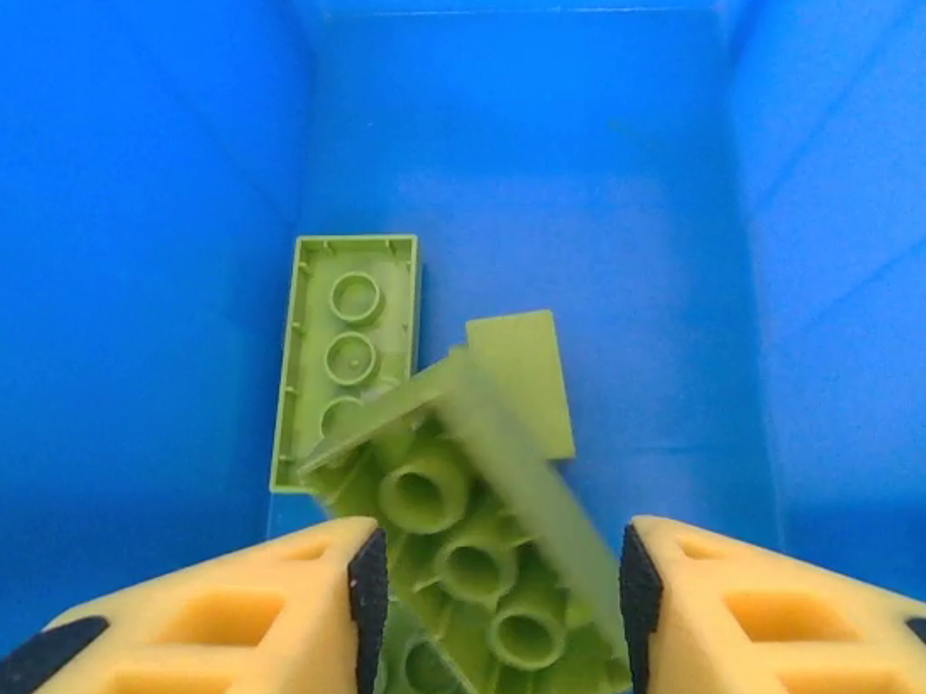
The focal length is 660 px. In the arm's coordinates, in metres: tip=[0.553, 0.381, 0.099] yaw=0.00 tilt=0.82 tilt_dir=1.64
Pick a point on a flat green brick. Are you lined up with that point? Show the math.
Flat green brick: at (349, 344)
Where the gripper would land if lowered vertically: (516, 546)
Offset right in the picture ~ -0.041 m
Offset up in the picture ~ 0.046 m
Picture right, in the arm's axes = (cos(yaw), sin(yaw)) = (cos(0.00), sin(0.00)) = (1.000, 0.000)
Picture up, in the arm's axes = (-sin(yaw), cos(yaw)) = (0.000, 1.000)
Move = offset right * picture right + offset up * picture up = -0.041 * (1.000, 0.000) + 0.046 * (0.000, 1.000) = (-0.041, 0.046) m
New position = tip + move = (0.553, 0.381) + (-0.041, 0.046) = (0.512, 0.427) m
Length of the move = sqrt((-0.041)**2 + 0.046**2) = 0.062 m
Lined up (within 0.02 m)? 0.062 >= 0.02, so no
